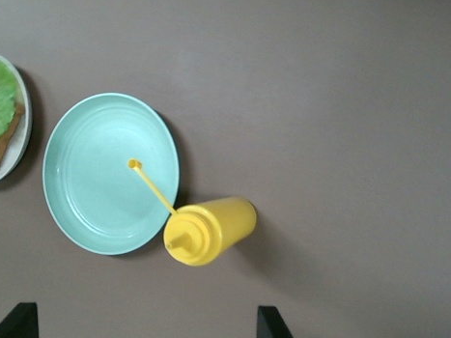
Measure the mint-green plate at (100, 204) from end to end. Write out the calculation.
Actual span ≈ 19.7 cm
Opposite edges: (111, 93), (111, 254)
Span in pixels = 254 − 93 = 161 px
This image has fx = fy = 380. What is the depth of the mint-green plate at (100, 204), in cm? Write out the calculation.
Distance from the camera = focal length × actual span / span in pixels = 380 × 19.7 / 161 = 46.5 cm
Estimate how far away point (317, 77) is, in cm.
38.3
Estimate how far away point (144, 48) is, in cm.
46.6
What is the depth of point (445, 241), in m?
0.337
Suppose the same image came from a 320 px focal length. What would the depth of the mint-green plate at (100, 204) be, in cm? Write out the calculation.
Distance from the camera = focal length × actual span / span in pixels = 320 × 19.7 / 161 = 39.2 cm
